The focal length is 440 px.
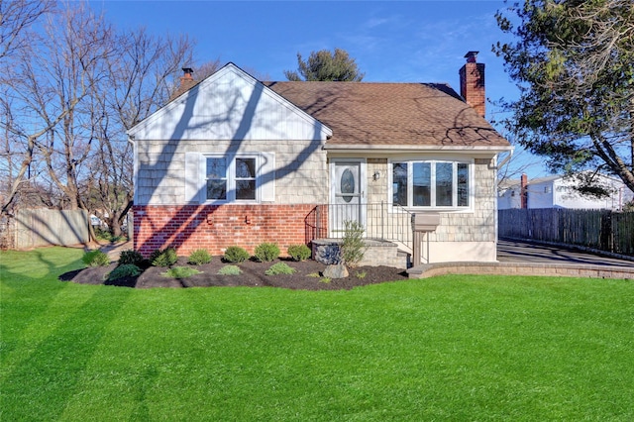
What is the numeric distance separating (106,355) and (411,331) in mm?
3425

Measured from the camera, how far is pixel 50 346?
16.1 feet

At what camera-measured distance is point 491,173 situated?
11992mm

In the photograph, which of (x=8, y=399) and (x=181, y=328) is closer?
(x=8, y=399)

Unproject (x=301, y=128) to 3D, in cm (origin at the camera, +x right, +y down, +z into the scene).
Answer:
(-40, -214, 1143)

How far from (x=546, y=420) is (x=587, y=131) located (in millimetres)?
10129

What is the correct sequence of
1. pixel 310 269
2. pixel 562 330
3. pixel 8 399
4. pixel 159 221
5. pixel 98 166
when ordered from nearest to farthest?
pixel 8 399
pixel 562 330
pixel 310 269
pixel 159 221
pixel 98 166

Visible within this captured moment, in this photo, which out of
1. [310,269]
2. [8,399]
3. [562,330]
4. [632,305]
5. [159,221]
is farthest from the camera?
[159,221]

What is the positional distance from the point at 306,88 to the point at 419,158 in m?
5.51

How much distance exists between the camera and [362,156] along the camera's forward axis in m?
11.8

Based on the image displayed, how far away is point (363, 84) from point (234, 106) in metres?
5.97

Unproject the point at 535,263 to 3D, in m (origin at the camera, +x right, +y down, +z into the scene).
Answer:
(4.72, 1.15, 9.56)

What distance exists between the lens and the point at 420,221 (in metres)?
9.45

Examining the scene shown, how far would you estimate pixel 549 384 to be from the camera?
3836mm

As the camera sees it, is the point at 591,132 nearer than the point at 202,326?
No

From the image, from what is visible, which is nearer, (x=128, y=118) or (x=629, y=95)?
(x=629, y=95)

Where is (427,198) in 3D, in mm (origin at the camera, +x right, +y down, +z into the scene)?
(2994, -336, 11984)

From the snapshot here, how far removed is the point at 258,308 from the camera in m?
6.45

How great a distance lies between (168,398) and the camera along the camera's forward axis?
356cm

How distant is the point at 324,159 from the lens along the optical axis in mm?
11445

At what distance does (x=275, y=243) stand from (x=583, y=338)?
7537 millimetres

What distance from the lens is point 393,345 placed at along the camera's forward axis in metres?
4.85

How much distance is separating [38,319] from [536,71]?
1240 centimetres
